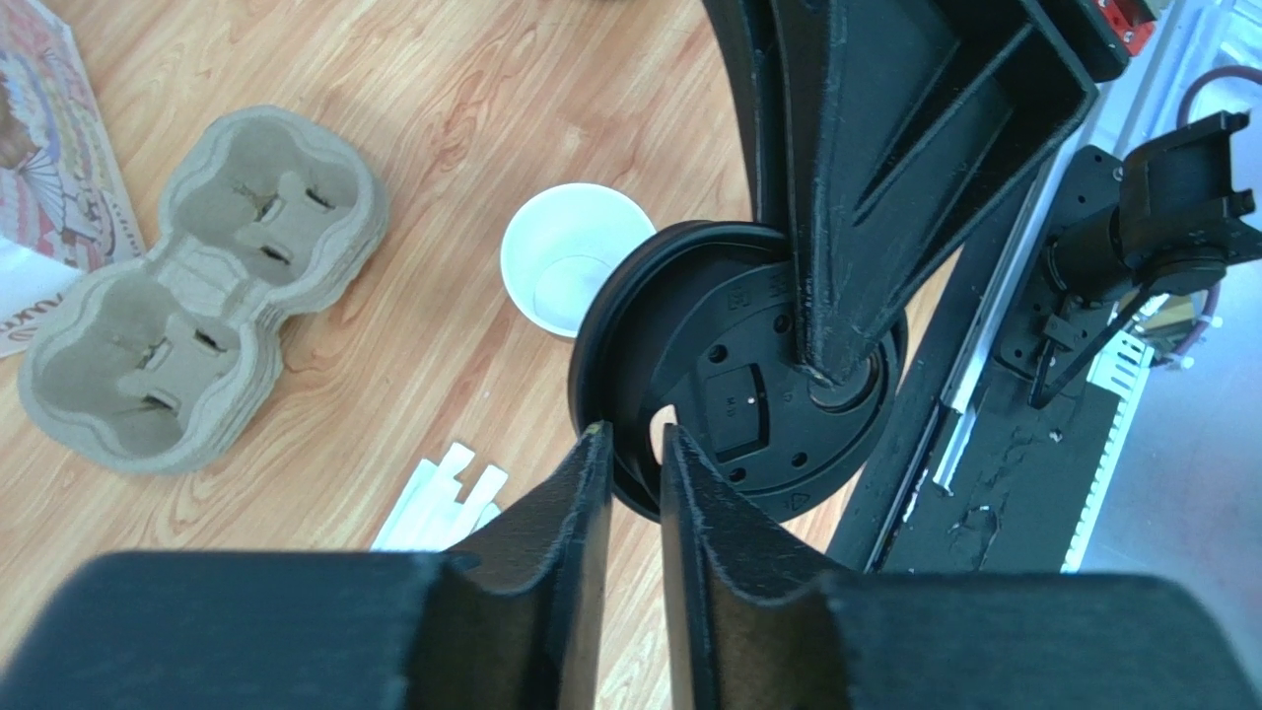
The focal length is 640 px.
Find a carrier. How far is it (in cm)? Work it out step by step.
Location: (192, 281)
Edges: (85, 455), (328, 131)
Size in pixels = √((328 − 85)² + (455 − 131)²) = 405 px
Real size ≈ 21.4 cm
Distance = focal length × real size ÷ size in pixels = 640 × 21.4 ÷ 405 = 33.8 cm
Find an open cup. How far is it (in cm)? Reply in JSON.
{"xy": [576, 278], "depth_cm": 44.0}
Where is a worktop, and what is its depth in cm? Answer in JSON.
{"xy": [490, 89], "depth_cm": 46.4}
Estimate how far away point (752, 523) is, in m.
0.09
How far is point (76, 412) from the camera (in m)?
0.33
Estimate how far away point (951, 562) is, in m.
0.44
